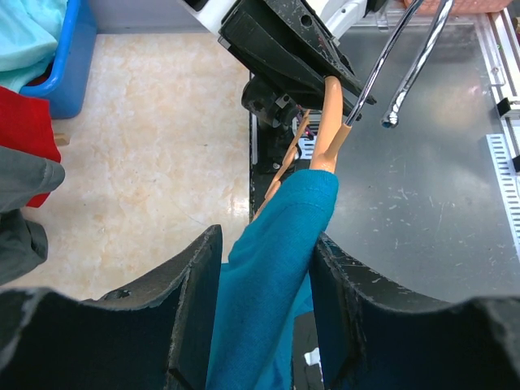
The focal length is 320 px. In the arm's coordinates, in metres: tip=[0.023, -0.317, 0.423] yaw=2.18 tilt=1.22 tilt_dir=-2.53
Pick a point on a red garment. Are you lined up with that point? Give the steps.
Red garment: at (26, 129)
Spot straight below the gripper: (266, 236)
Error right in the picture ≈ -0.291 m
Error up in the picture ≈ 0.167 m
Picture right, in the arm's axes = (cos(yaw), sin(yaw)) = (cos(2.18), sin(2.18)) = (-0.572, 0.820)
Picture up, in the arm's axes = (-sin(yaw), cos(yaw)) = (-0.820, -0.572)
Move = error right * picture right + error up * picture up = -0.291 * (-0.572, 0.820) + 0.167 * (-0.820, -0.572) = (0.030, -0.334) m
Target = tip + move = (0.023, -0.317) + (0.030, -0.334) = (0.053, -0.651) m
Length of the move = sqrt(0.030^2 + (-0.334)^2) = 0.335 m
Lined up (within 0.02 m)? 0.335 >= 0.02, so no
